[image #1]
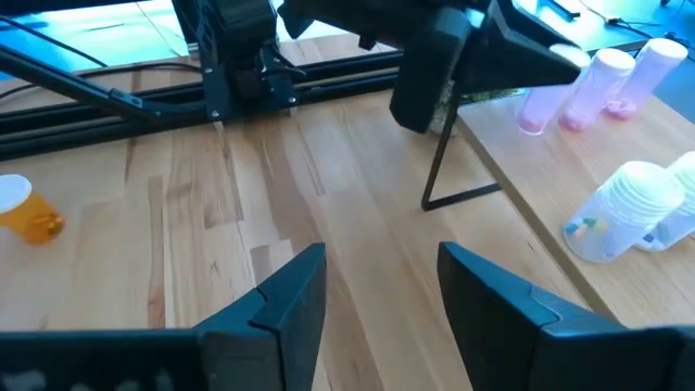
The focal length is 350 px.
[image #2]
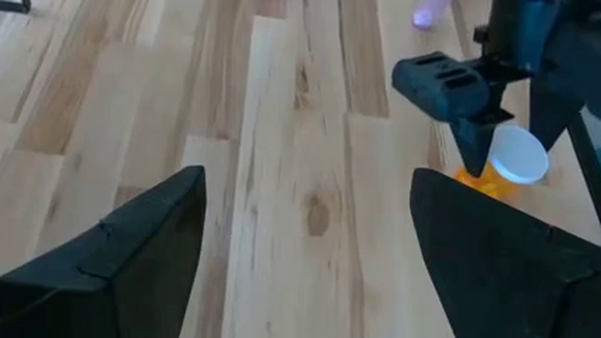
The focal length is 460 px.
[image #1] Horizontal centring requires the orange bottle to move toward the right.
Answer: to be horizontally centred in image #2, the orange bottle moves left.
